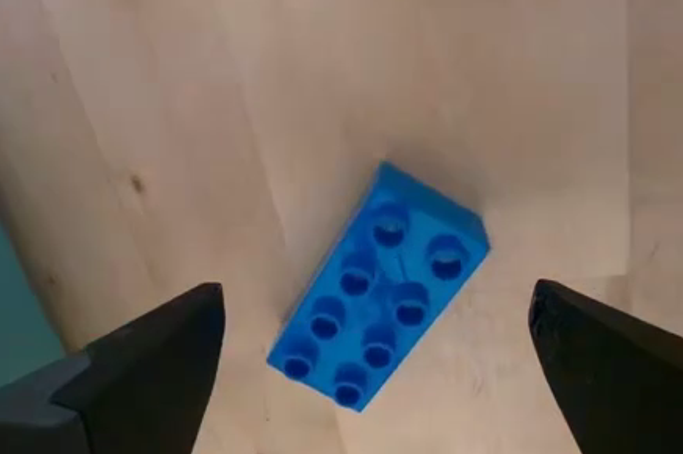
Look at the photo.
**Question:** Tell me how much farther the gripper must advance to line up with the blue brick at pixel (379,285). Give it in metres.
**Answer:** The blue brick at pixel (379,285) is 0.028 m ahead.

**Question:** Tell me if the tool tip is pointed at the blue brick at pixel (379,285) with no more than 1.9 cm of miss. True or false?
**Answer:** True.

